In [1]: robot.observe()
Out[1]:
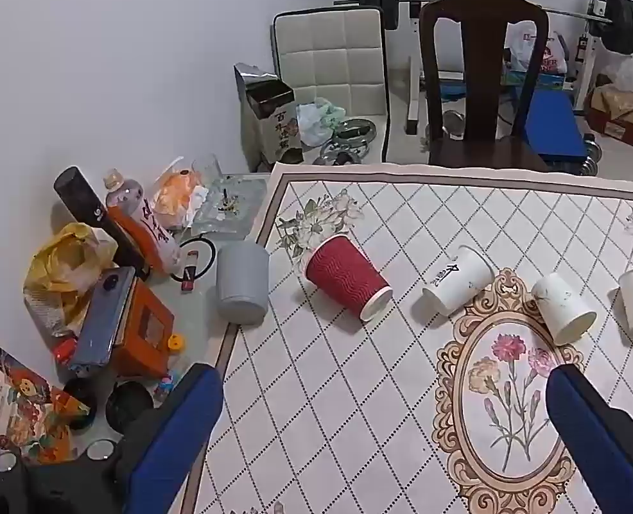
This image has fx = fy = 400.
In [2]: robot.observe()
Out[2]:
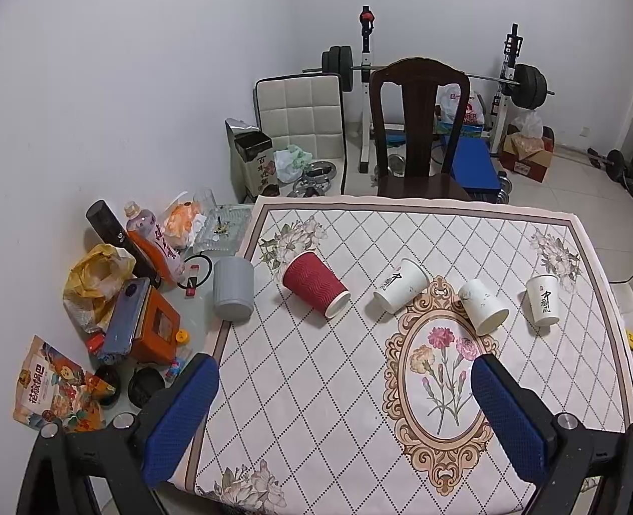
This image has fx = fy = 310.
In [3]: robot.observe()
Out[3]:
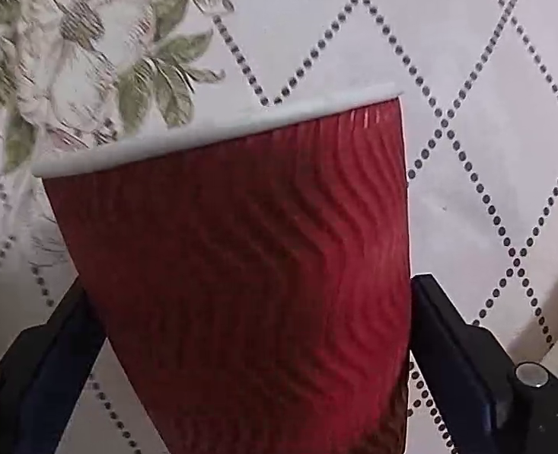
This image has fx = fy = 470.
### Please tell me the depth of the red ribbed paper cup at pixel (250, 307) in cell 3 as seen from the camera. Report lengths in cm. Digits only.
8

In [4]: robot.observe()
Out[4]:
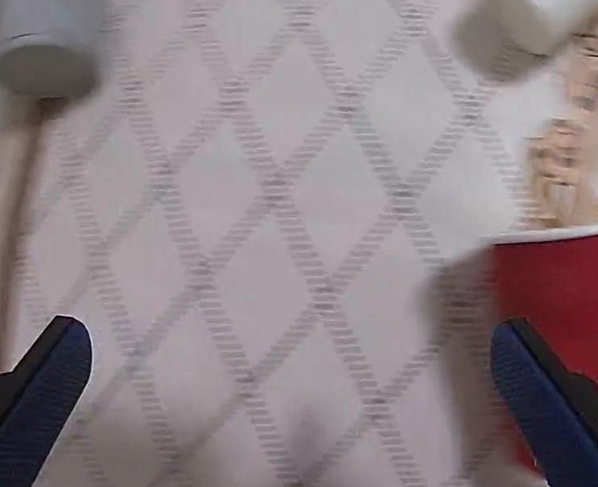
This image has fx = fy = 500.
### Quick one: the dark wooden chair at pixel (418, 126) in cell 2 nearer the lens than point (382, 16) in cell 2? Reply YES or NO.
YES

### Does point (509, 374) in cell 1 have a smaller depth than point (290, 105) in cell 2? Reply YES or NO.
YES

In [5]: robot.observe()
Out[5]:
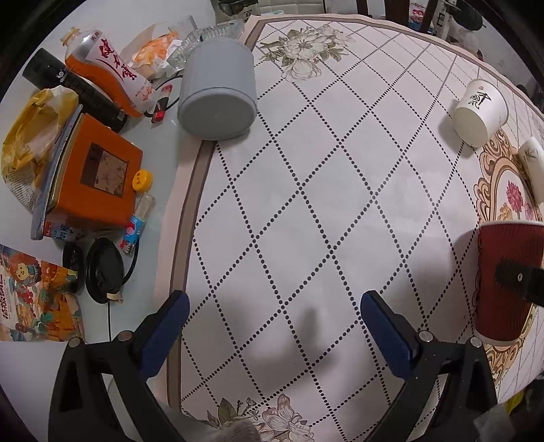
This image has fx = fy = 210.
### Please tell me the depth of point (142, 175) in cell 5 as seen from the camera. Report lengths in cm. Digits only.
22

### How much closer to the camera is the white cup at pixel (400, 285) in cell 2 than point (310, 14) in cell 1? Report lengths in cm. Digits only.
69

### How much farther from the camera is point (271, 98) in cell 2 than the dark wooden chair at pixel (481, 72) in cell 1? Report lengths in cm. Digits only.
22

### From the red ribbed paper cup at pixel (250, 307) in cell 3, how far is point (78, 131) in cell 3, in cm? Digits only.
15

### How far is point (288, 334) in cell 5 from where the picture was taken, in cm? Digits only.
17

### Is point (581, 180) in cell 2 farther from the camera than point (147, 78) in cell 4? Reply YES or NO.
YES

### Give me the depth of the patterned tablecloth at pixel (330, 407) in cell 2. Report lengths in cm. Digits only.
47

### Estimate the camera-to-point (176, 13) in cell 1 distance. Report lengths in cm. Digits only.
77

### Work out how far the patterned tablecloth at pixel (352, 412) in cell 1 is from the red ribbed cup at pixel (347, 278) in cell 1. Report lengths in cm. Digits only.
18

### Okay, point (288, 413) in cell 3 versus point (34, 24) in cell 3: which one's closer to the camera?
point (288, 413) in cell 3

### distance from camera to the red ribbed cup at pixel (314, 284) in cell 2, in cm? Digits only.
55

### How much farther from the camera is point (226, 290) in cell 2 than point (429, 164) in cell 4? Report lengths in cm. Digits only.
30

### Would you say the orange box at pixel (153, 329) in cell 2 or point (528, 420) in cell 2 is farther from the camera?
orange box at pixel (153, 329) in cell 2

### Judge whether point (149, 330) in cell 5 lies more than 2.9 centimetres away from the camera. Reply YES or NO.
YES

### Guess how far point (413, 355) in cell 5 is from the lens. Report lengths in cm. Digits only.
6

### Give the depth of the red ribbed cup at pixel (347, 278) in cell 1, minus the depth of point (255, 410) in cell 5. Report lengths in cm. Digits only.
39

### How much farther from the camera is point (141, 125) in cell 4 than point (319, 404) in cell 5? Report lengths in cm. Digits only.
15

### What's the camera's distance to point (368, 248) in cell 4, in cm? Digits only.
26

